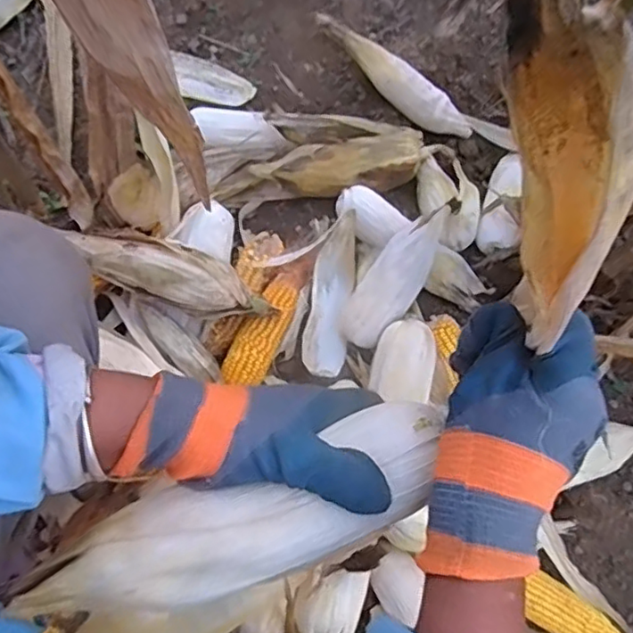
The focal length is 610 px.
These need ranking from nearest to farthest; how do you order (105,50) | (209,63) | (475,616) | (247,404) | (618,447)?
(475,616) < (247,404) < (105,50) < (618,447) < (209,63)

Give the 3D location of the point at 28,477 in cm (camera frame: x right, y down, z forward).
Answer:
(-14.1, 7.9, 29.6)

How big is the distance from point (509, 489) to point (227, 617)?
440 millimetres

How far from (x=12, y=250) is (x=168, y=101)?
0.531 feet

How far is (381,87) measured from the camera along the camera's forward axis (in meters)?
0.822

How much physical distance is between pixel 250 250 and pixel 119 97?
0.255 metres

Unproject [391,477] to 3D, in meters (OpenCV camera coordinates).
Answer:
(0.040, 0.085, 0.321)

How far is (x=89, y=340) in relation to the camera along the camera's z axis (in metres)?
0.401

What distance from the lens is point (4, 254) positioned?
13.70 inches

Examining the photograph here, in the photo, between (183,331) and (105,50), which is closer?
(105,50)

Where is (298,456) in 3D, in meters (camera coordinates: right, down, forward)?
(-0.009, 0.071, 0.310)

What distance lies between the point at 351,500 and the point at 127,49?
33.2cm

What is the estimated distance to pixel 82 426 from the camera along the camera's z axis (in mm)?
305

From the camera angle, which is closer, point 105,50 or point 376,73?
point 105,50

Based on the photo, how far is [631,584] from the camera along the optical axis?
2.299 feet

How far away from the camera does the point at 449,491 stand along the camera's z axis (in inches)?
10.92

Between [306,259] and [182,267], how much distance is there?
156 mm

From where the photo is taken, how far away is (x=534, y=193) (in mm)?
186

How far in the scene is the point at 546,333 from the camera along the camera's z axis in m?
0.257

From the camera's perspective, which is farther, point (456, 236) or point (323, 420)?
point (456, 236)

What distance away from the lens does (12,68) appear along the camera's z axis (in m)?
0.868

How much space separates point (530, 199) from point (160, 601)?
272 mm

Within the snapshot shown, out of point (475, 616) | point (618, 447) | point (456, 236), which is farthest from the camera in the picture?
point (456, 236)
